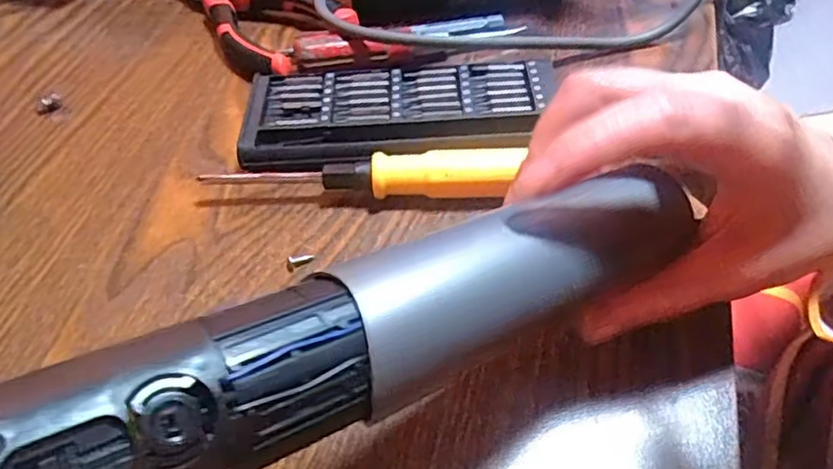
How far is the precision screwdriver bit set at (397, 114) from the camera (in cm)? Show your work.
Edges: (241, 127), (546, 104)
Real span: about 15.2 cm
Span in the image = sqrt((546 - 241)^2 + (127 - 104)^2) = 306 px
Focal length: about 620 px
Distance from the camera = focal length * real span / span in the image = 620 * 15.2 / 306 = 30.8 cm
